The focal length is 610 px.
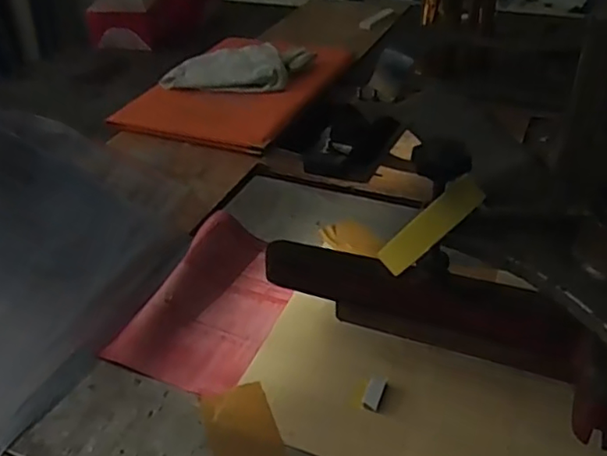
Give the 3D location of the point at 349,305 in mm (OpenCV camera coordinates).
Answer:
(36, 62, 483)

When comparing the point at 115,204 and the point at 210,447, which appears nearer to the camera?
the point at 210,447

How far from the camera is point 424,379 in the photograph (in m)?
0.47

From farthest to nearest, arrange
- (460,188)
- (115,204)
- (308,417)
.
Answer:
(115,204)
(308,417)
(460,188)

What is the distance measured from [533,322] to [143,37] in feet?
3.17

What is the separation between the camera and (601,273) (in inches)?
13.96

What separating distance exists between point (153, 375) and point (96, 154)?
333 millimetres

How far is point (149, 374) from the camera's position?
480 millimetres

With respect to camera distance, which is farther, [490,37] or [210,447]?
[490,37]

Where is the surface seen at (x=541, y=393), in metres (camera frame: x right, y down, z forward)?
(0.173, 0.120, 0.443)

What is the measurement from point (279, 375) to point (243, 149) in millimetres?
367

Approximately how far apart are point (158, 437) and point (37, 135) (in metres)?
0.39

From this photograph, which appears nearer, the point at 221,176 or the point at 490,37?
the point at 221,176

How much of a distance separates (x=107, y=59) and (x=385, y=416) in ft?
3.12

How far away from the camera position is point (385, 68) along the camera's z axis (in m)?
0.83

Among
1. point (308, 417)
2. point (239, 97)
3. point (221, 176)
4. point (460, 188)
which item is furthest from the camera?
point (239, 97)

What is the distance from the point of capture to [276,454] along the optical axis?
0.42 meters

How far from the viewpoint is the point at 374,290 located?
0.46m

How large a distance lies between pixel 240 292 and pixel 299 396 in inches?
5.38

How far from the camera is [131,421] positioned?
0.45 meters

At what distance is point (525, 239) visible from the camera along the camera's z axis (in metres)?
0.38

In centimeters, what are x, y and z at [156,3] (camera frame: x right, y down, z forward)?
(-27.3, -41.6, 112.8)

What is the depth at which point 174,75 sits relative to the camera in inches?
36.42
